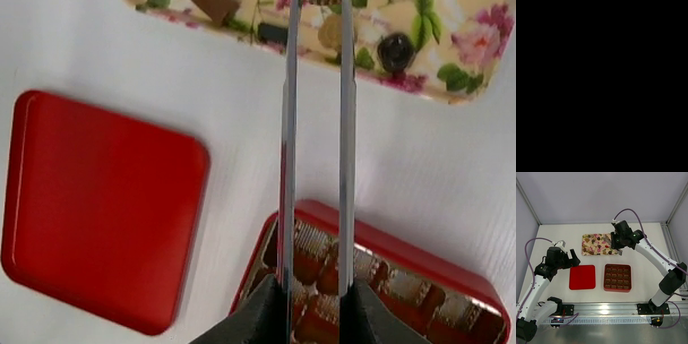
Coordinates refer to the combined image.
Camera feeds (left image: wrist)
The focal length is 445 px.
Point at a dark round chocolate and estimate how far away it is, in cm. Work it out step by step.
Location: (395, 51)
Opposite edges: (388, 36), (404, 69)
Size in pixels = √((404 - 388)² + (69 - 36)²) = 37 px
Real size ≈ 2.6 cm
Depth = focal length × real size / size in pixels = 445 × 2.6 / 37 = 31.3 cm
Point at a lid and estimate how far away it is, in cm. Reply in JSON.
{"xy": [101, 209], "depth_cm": 39.6}
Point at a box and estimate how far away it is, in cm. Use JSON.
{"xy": [411, 256], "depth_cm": 31.0}
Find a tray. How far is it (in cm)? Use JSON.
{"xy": [469, 27], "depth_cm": 30.7}
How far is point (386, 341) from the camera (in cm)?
8.8
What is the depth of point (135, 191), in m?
0.39
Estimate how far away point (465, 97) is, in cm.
30.6
